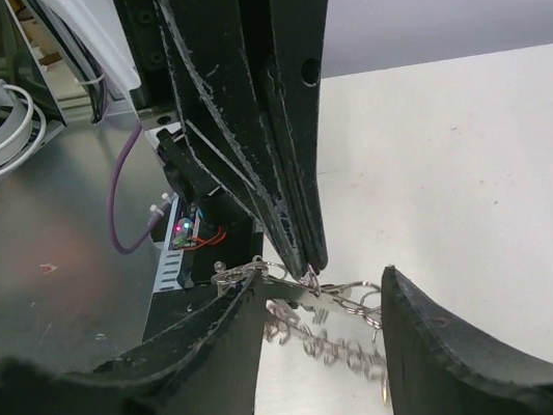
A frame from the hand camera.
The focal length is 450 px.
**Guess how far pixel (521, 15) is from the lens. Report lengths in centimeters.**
The camera is 66.3 centimeters from pixel (521, 15).

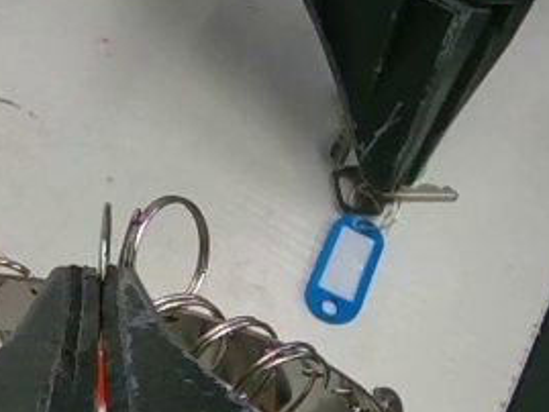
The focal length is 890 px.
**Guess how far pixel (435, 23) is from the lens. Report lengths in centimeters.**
The camera is 32.0 centimeters from pixel (435, 23).

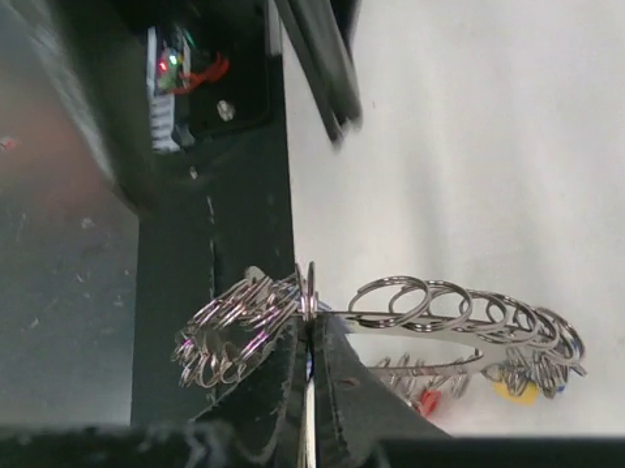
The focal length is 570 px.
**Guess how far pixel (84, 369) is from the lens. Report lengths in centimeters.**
The camera is 41.6 centimeters from pixel (84, 369).

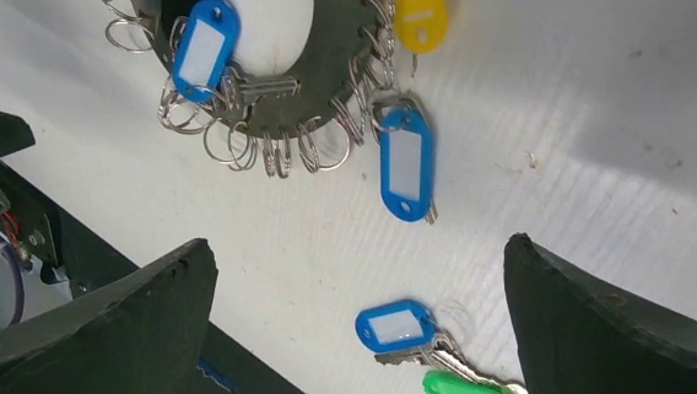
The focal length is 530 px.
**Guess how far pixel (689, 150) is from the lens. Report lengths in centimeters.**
The camera is 15.0 centimeters from pixel (689, 150).

